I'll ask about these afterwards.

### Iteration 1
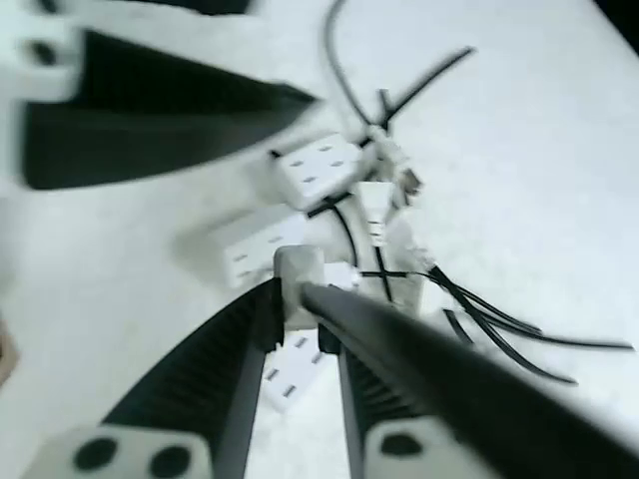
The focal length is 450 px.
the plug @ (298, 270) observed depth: 12.9 cm
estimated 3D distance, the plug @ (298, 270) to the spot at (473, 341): 18.5 cm
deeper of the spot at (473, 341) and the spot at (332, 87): the spot at (332, 87)

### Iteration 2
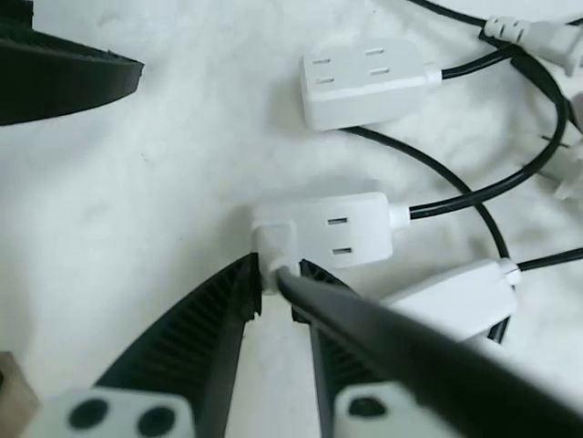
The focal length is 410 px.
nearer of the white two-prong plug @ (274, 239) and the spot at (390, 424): the spot at (390, 424)
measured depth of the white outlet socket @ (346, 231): 14.5 cm
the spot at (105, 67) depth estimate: 12.6 cm

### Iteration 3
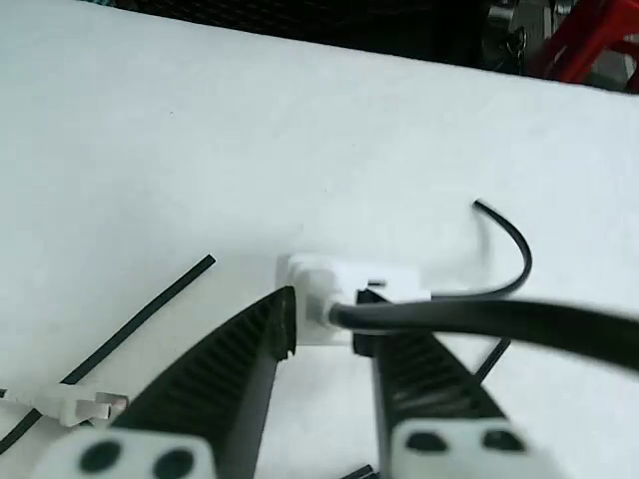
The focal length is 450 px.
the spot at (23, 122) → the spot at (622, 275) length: 35.2 cm
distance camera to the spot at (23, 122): 28.1 cm
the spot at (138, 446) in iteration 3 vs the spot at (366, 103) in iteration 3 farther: the spot at (366, 103) in iteration 3
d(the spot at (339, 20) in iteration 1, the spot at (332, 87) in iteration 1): 6.3 cm
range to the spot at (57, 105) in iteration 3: 28.5 cm
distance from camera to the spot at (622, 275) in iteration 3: 23.3 cm
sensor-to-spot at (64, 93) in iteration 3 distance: 28.9 cm
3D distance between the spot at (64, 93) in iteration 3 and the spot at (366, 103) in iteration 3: 19.1 cm
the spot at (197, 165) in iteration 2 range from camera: 19.2 cm
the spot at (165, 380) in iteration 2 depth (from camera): 8.3 cm
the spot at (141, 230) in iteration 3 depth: 24.7 cm
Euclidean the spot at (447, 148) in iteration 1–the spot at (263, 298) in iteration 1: 23.8 cm
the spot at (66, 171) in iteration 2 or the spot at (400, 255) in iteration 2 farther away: the spot at (66, 171) in iteration 2
